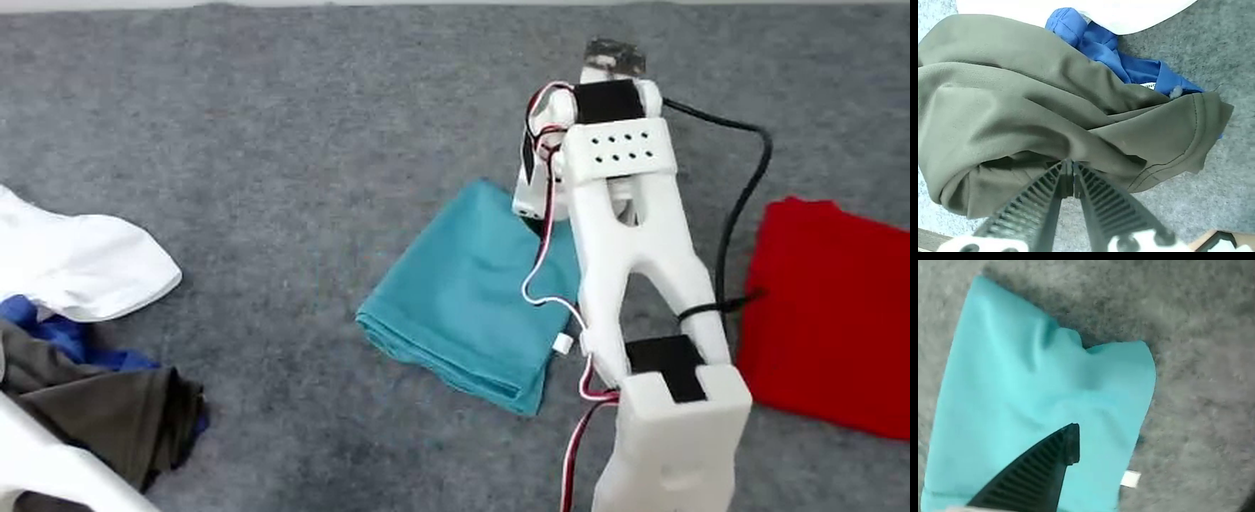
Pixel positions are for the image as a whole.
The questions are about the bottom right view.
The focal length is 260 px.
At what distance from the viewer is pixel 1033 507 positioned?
0.270 ft

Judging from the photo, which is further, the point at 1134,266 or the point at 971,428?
the point at 971,428

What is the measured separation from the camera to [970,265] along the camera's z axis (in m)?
0.168

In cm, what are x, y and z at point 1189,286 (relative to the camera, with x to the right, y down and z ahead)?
(6.3, -6.1, 15.8)

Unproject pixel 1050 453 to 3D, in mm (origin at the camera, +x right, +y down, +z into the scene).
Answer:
(-15, 28, 109)

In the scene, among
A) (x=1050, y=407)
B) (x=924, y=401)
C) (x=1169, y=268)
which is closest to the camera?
(x=1169, y=268)

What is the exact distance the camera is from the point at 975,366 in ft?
0.586

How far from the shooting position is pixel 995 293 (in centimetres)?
16.5

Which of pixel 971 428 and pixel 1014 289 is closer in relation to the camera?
pixel 1014 289

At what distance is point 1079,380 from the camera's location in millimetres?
170

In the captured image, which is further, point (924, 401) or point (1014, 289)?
point (924, 401)

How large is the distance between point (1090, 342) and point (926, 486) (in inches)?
6.29

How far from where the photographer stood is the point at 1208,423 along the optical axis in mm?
187

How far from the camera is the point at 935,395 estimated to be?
7.92 inches

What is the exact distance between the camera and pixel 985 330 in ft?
0.553

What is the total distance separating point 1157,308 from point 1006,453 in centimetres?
15.0

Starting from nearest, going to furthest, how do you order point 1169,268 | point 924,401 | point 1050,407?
1. point 1169,268
2. point 1050,407
3. point 924,401

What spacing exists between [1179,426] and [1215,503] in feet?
0.263

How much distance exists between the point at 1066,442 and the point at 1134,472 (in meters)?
0.113

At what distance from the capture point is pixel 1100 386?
0.558ft

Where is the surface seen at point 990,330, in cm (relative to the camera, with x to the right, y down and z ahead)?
(-6.1, -3.5, 16.8)

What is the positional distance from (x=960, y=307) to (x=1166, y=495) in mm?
211

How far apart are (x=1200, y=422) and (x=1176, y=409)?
0.069ft
